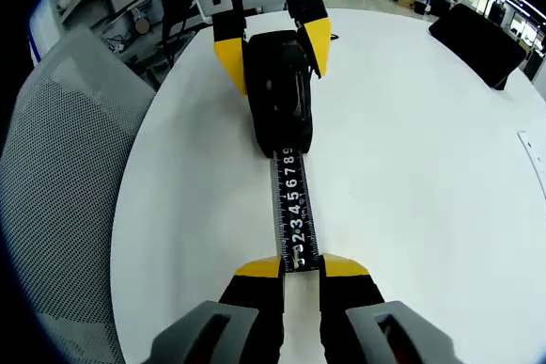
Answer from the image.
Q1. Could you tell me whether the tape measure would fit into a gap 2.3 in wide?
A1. yes

